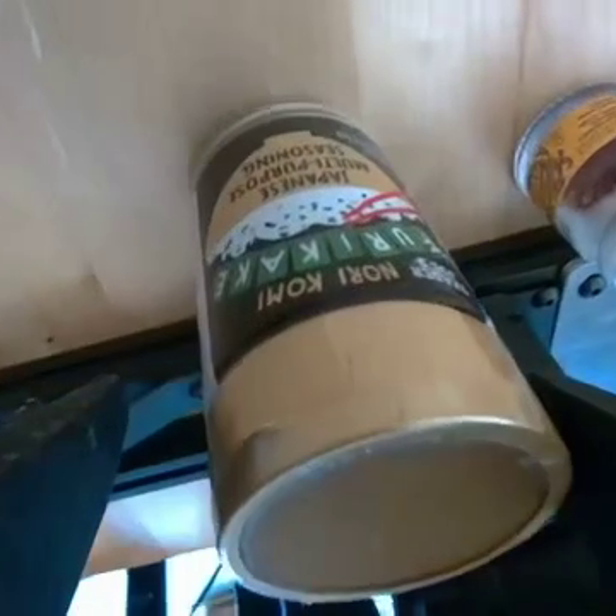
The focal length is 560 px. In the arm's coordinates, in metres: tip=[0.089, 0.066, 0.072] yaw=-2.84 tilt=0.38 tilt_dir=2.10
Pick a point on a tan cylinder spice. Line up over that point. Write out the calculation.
Tan cylinder spice: pixel (390, 469)
Going straight down, the gripper lands at: (321, 401)
Offset right in the image ≈ 0.006 m
Offset up in the image ≈ 0.015 m (as if seen from straight overhead; perspective puts the point's pixel below the landing spot)
Image right, in the arm's axes = (cos(yaw), sin(yaw)) = (cos(-2.84), sin(-2.84)) = (-0.955, -0.297)
Image up, in the arm's axes = (-sin(yaw), cos(yaw)) = (0.297, -0.955)
Move = offset right × image right + offset up × image up = 0.006 × (-0.955, -0.297) + 0.015 × (0.297, -0.955) = (-0.001, -0.016) m
Goal = tip + move = (0.089, 0.066) + (-0.001, -0.016) = (0.088, 0.050) m
Distance to move = √((-0.001)² + (-0.016)²) = 0.016 m
Already lined up (within 0.02 m)? 0.016 < 0.02, so yes
